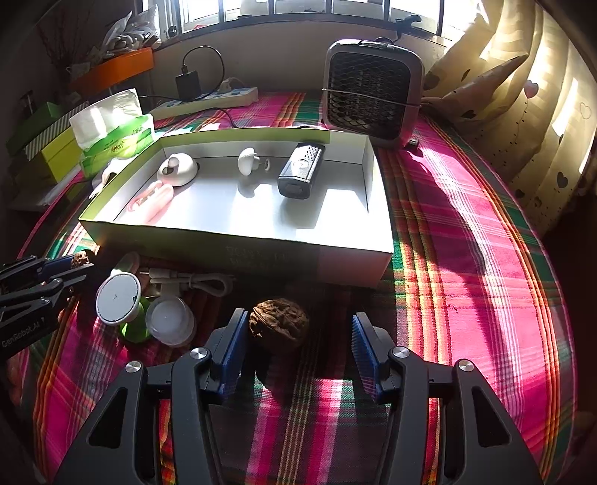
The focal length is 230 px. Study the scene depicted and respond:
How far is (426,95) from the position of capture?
38.0cm

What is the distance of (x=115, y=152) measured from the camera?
245 mm

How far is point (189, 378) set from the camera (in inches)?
2.35

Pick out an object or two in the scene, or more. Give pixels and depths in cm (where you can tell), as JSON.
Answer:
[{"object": "green stand", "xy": [135, 328], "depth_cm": 10.8}, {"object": "small fan heater", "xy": [373, 93], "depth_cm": 20.8}, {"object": "clear jar", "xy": [170, 322]}, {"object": "shallow open box", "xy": [238, 243], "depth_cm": 11.8}, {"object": "power strip", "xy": [208, 98], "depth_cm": 38.2}, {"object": "white cable", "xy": [201, 279]}]

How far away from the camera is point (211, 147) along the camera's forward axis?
0.23 metres

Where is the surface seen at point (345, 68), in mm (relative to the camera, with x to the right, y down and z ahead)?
(53, -198, 203)

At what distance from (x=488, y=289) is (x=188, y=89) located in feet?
1.94

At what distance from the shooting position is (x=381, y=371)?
0.225 ft

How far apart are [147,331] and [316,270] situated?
4.30 inches

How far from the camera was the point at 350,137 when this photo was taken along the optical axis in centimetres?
20.5

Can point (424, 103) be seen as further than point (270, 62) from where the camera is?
No

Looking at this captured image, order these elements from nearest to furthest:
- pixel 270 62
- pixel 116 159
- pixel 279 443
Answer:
1. pixel 279 443
2. pixel 116 159
3. pixel 270 62

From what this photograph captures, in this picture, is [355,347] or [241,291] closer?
[355,347]

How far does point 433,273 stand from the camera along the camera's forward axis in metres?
0.14

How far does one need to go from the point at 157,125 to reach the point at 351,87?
0.40 m

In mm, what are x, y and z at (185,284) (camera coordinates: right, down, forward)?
(-70, 25, 130)

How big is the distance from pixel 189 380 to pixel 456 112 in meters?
0.59

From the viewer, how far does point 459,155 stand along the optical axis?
0.28m
